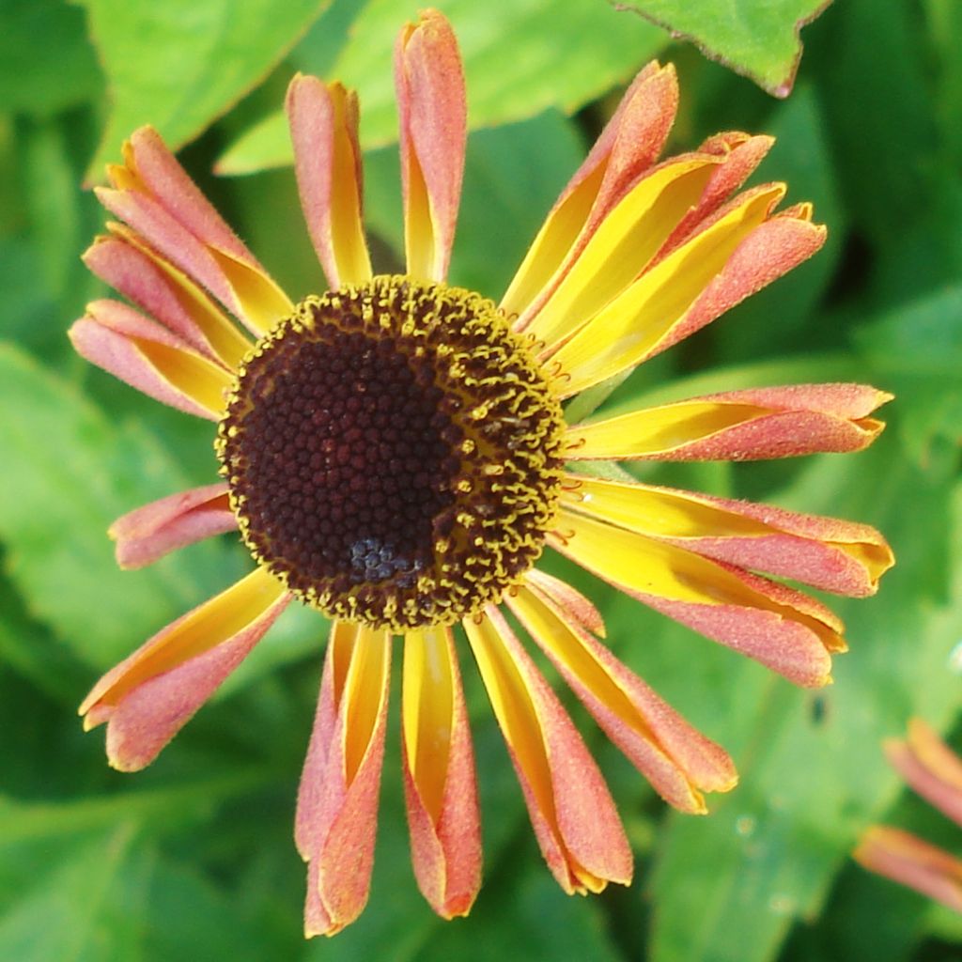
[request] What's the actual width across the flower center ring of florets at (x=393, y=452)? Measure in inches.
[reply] Approx. 0.8 in.
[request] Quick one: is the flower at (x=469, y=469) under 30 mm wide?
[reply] No.
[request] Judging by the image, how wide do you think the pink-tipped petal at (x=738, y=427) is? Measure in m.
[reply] Approx. 0.004 m.
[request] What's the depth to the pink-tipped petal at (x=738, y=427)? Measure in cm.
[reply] Approx. 9.9 cm.
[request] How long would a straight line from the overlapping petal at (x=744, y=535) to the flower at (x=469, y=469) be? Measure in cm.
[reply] Approx. 1.7 cm.
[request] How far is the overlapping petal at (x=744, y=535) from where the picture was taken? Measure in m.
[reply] Approx. 0.101 m.
